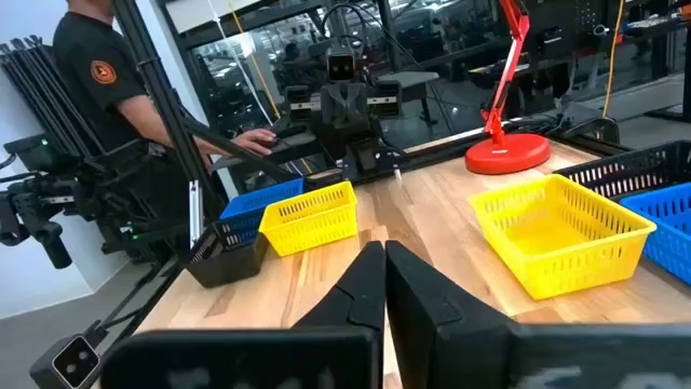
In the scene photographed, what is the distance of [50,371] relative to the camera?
1.160 ft

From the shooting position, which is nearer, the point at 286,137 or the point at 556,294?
the point at 556,294

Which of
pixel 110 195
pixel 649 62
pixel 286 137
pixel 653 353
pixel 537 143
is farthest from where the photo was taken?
pixel 649 62

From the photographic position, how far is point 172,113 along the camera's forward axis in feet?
2.284

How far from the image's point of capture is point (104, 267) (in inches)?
107.78

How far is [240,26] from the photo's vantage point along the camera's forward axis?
3315mm

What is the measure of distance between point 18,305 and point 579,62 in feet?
14.335

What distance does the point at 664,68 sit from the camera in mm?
3321

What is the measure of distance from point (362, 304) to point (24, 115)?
325.6cm

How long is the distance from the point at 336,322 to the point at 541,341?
1.31 inches

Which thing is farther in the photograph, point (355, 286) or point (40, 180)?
point (40, 180)

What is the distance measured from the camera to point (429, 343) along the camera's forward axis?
0.062m

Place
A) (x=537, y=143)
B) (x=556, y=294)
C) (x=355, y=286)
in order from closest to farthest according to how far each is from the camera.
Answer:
(x=355, y=286)
(x=556, y=294)
(x=537, y=143)

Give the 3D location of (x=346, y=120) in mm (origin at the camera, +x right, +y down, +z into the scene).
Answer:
(-8, -128, 603)

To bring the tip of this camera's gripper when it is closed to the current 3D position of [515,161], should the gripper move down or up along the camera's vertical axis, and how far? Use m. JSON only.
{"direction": "up", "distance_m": 0.075}

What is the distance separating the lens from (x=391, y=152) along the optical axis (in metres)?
0.785

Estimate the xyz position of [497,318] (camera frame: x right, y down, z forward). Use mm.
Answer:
(25, 21, 60)

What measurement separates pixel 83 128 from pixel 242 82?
1498mm

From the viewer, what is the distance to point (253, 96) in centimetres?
351.8

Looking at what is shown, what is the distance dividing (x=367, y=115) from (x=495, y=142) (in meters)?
0.266

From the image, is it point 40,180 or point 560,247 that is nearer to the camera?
point 560,247

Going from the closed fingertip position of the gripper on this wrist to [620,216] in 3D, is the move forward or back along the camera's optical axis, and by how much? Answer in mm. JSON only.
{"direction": "forward", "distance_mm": 206}

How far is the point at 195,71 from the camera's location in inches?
134.89

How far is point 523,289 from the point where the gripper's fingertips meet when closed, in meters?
0.294

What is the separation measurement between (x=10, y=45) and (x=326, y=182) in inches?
106.01

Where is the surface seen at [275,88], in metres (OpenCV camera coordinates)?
(-0.759, -1.079, 3.516)

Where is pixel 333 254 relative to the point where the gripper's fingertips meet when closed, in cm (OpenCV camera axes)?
(-3.6, 7.0, 40.2)
